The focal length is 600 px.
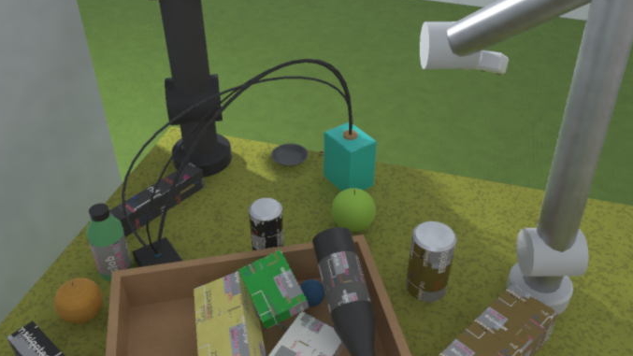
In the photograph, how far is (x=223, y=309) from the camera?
33.16 inches

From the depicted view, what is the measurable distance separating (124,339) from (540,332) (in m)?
0.60

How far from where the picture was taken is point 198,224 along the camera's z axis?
1.10m

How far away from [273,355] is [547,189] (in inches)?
17.80

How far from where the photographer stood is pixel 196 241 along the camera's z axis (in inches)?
42.14

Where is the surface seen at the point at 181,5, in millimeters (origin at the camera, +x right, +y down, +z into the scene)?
(-228, -292, 997)

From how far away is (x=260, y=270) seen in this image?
88.7 centimetres

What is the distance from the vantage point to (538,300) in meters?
0.89

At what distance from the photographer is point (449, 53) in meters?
0.91

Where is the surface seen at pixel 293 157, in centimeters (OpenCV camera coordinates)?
(-5.0, -4.4, 126.2)

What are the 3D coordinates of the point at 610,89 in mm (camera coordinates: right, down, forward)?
(364, -110, 746)

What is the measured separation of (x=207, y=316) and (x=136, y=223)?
317 mm

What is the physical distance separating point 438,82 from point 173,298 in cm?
217.8

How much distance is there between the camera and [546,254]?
0.88 m

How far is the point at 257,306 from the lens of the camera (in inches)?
33.71

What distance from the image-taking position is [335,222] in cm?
111.1
